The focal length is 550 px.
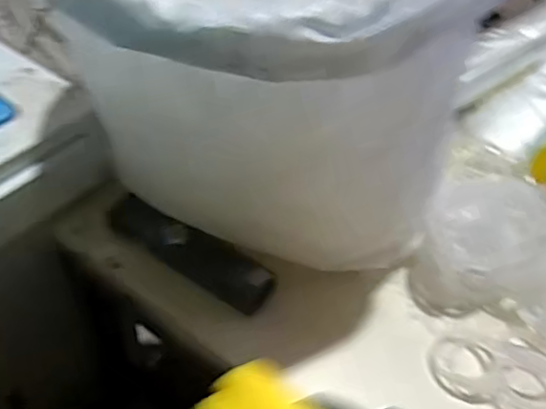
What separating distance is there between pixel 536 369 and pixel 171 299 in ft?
1.208

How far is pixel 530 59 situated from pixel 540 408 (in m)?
0.524

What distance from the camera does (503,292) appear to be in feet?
2.002

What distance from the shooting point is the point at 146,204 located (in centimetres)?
60.4

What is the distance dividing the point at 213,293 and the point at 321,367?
16.5cm

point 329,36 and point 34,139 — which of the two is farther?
point 34,139

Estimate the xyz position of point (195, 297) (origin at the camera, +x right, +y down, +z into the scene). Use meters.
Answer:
(-0.081, 0.097, 0.571)

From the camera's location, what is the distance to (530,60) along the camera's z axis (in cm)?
83.7

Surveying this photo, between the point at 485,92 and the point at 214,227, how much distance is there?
1.575 feet

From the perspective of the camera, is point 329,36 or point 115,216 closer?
point 329,36

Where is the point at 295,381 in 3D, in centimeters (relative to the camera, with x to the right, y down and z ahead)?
(2.6, 20.5, 63.9)

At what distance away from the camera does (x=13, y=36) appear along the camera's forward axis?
0.990 m

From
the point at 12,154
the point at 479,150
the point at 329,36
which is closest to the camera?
the point at 329,36

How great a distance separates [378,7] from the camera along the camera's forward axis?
0.335m

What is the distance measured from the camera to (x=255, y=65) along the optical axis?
0.346 metres

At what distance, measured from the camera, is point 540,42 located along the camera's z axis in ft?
2.857

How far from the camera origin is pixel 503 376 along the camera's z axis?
0.544m

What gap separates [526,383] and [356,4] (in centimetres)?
40.9

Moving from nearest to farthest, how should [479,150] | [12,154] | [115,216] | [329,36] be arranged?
1. [329,36]
2. [12,154]
3. [115,216]
4. [479,150]

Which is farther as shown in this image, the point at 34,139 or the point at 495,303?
the point at 495,303

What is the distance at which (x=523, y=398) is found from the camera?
53.8cm

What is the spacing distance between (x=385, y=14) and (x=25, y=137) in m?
0.385

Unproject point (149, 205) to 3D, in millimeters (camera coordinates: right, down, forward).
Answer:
(-135, 2, 601)
